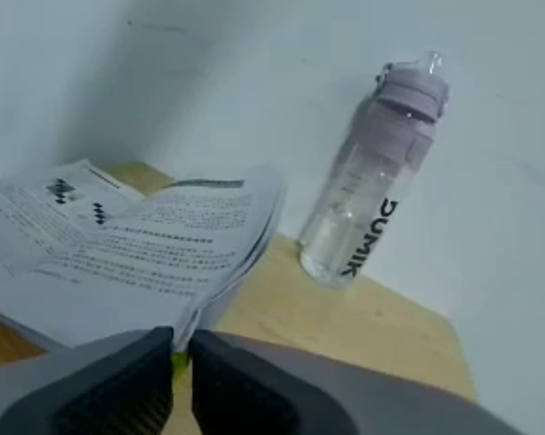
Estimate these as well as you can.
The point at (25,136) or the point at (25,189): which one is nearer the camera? The point at (25,189)
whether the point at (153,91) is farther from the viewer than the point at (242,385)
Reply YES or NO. YES
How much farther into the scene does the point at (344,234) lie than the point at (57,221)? 5 inches
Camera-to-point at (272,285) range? 13 inches
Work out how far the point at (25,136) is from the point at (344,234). 33 inches
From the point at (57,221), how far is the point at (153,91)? 13 inches
